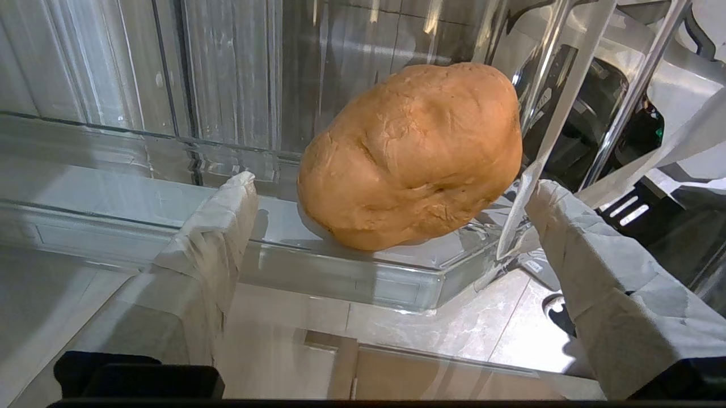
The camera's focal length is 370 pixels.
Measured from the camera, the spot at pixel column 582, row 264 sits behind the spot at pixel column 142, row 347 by 2.8 cm.
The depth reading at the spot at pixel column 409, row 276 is 15.9 cm.
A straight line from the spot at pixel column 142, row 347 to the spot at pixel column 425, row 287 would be 11.5 cm long.
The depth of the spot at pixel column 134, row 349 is 6.8 cm.
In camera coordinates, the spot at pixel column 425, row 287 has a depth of 16.1 cm.
